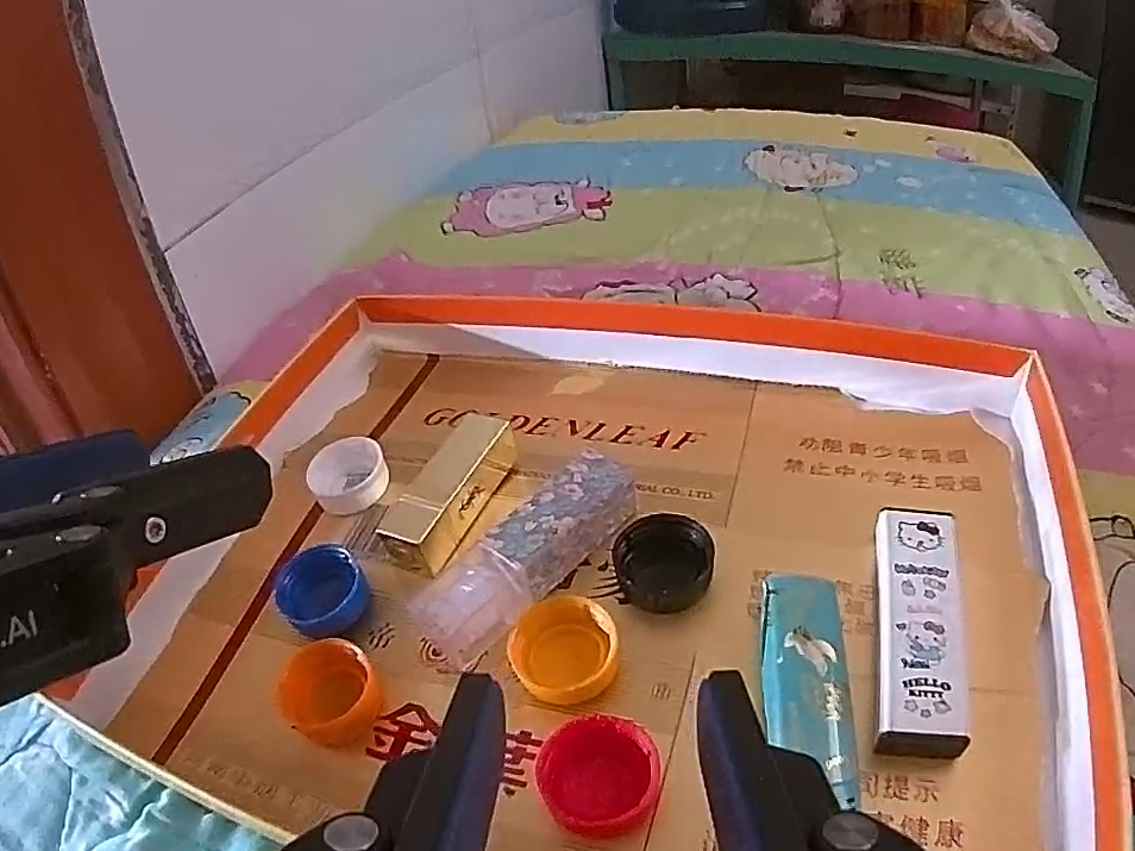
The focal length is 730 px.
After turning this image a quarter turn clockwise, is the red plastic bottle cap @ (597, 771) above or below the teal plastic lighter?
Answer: Above.
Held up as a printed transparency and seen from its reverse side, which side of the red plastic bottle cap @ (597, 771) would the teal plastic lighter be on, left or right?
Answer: Left.
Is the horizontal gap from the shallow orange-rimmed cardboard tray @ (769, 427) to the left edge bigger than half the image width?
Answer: Yes.
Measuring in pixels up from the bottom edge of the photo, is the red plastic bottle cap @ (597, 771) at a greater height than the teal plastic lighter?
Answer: No.
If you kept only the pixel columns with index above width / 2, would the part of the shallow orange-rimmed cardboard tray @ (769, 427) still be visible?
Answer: Yes.
